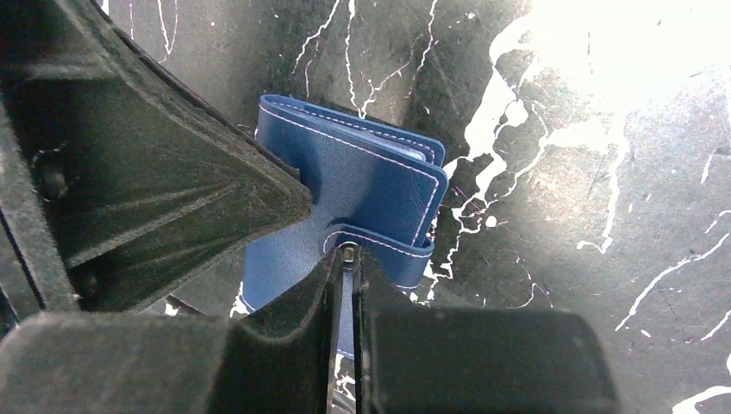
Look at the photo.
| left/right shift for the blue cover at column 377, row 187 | right by 0.5 inches |
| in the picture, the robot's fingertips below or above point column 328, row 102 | below |
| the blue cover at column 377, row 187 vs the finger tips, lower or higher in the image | higher |
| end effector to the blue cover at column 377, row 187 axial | 0.5 inches |
